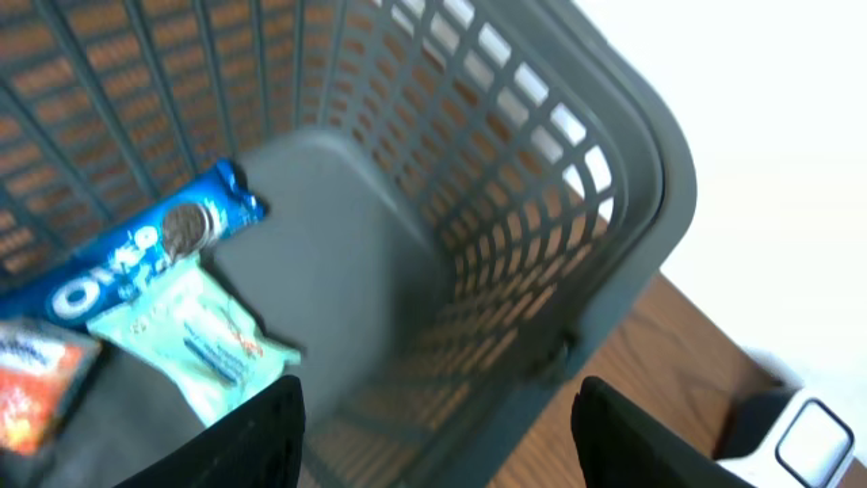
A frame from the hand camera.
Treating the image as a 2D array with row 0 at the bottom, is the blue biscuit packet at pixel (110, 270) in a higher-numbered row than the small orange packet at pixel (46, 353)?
yes
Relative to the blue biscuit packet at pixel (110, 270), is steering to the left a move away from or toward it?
toward
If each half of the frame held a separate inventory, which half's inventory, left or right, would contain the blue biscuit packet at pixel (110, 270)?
left
